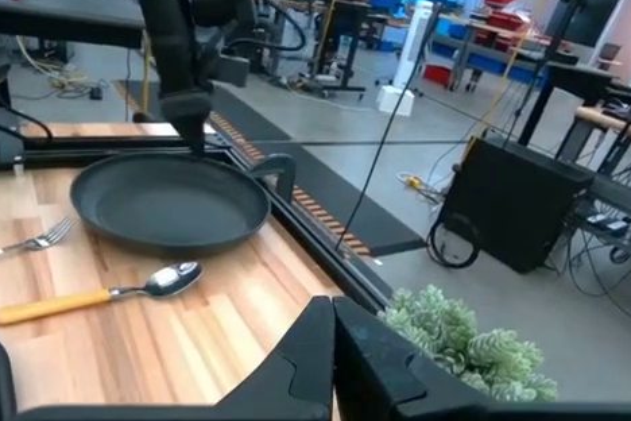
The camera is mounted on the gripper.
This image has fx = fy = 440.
Question: In a pixel editor, which arrow, left or right, would you hold to drag a marker placed on the orange handle near (14,315) over to the spoon near (178,275)?
Answer: Right.

Question: If the orange handle near (14,315) is the target, is a leftward correction in the camera view the wrong move?
Answer: No.

